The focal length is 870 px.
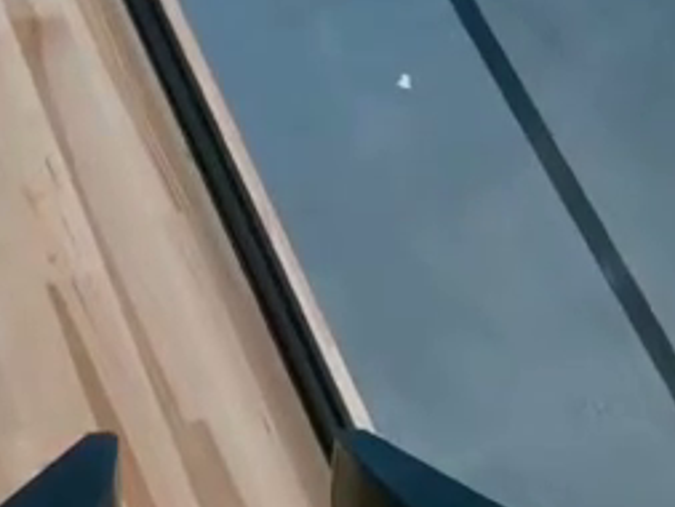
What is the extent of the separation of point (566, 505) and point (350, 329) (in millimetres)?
521

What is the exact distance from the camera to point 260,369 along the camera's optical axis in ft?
1.965

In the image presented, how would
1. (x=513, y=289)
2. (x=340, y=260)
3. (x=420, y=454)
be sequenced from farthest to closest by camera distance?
(x=513, y=289), (x=340, y=260), (x=420, y=454)

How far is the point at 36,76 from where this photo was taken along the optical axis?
24.56 inches

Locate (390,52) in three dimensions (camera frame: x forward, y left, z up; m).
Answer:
(2.122, -0.110, 0.462)

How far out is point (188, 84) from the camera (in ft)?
2.191

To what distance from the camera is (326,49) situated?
2042mm

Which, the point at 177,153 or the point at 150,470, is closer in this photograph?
the point at 150,470

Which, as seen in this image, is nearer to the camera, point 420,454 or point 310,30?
point 420,454

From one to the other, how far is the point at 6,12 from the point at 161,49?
4.76 inches

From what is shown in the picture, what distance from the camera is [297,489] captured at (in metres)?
0.572

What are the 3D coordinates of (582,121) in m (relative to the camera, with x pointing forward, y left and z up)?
(2.289, -0.569, 0.312)

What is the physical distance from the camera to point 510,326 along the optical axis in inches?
74.15

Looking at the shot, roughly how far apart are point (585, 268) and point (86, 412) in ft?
5.498

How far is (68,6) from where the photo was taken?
0.666 m

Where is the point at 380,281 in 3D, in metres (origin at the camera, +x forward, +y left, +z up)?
(1.789, -0.076, -0.058)

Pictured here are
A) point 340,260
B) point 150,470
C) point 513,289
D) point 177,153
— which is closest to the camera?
point 150,470

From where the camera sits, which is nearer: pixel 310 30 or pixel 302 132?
pixel 302 132

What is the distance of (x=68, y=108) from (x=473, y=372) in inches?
50.92

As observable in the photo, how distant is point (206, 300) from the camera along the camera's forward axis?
1.982 feet

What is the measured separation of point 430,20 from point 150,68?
1.654m

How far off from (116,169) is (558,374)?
1.426 metres

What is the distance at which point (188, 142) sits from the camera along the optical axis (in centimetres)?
65.6
